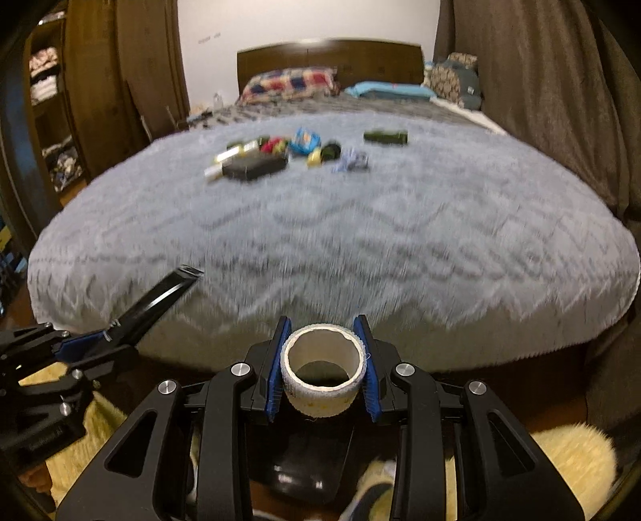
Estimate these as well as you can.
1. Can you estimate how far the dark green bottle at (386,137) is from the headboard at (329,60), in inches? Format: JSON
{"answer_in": 65.5}
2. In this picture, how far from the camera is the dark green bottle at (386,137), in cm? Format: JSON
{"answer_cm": 39.3}
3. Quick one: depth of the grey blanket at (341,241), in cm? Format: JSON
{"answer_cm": 21.4}
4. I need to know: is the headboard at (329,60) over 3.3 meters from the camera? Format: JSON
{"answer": false}
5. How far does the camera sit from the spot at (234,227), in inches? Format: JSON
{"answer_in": 9.3}
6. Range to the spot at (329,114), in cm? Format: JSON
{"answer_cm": 69.5}
